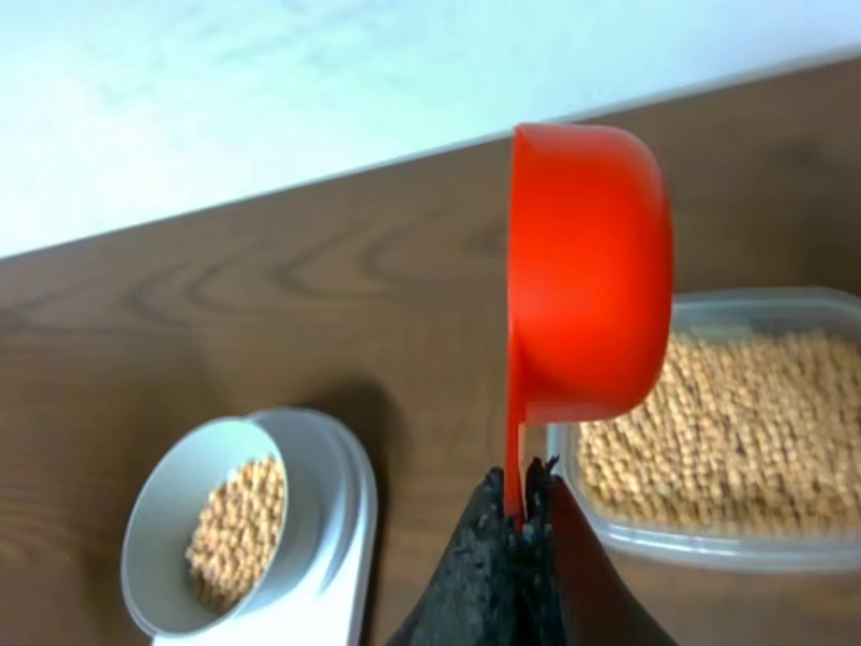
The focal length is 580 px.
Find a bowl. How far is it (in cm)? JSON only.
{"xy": [230, 442], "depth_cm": 36.5}
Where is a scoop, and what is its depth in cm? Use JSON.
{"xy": [589, 218], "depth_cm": 9.4}
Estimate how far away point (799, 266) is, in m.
0.351
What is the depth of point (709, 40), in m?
0.399
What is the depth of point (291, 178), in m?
0.562
